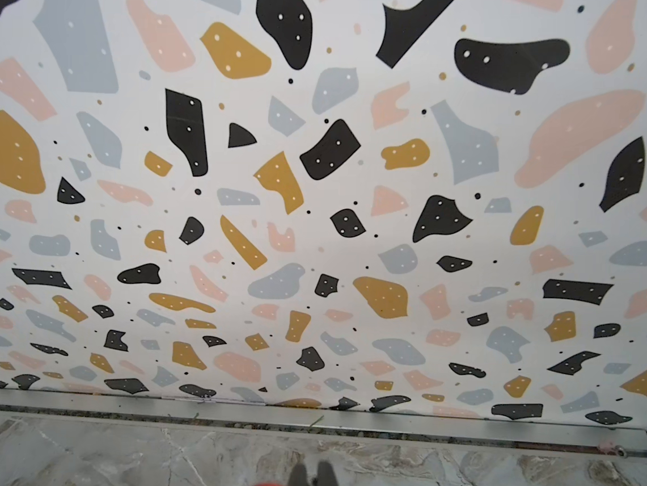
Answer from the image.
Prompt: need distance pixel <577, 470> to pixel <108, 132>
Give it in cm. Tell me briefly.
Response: The distance of pixel <577, 470> from pixel <108, 132> is about 54.0 centimeters.

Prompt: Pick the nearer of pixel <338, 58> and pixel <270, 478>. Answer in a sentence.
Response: Pixel <338, 58> and pixel <270, 478> differ in depth, and the closer of them is pixel <338, 58>.

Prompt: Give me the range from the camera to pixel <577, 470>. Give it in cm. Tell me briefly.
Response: The photo places pixel <577, 470> at a depth of 40.6 centimeters.

